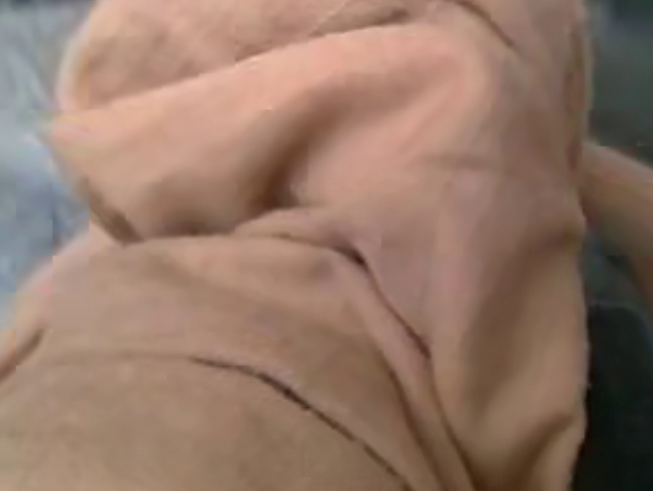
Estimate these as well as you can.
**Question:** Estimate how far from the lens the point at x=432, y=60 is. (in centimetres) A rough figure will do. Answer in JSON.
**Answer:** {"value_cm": 7}

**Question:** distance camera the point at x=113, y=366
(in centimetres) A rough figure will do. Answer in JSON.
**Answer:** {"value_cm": 6}

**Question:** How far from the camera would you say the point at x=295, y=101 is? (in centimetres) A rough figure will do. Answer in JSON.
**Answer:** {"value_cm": 7}

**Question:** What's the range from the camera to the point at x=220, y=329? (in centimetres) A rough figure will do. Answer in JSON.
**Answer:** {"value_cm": 6}

